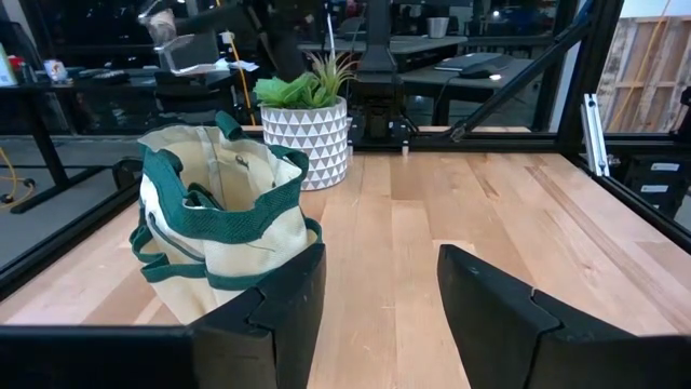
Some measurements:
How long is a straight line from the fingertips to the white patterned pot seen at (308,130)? 417 mm
